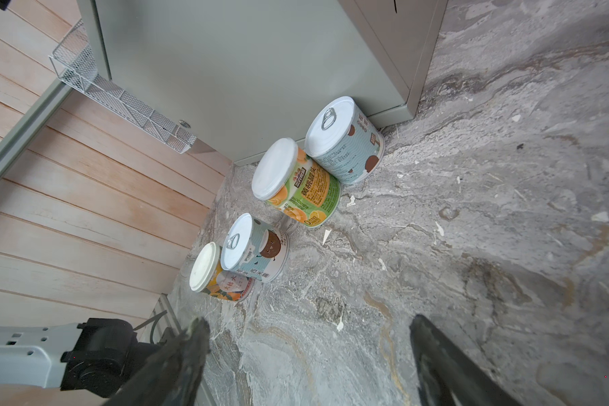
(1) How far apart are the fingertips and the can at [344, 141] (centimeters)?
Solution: Close to 17.9 cm.
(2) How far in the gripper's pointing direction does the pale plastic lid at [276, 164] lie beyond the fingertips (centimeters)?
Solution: Roughly 18.4 cm ahead of the tips.
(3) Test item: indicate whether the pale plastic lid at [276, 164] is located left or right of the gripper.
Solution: Left, judging by the image.
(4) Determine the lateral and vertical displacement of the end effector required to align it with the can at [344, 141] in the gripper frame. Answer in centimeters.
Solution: It's 4.1 cm to the right and 3.2 cm up in the gripper's frame.
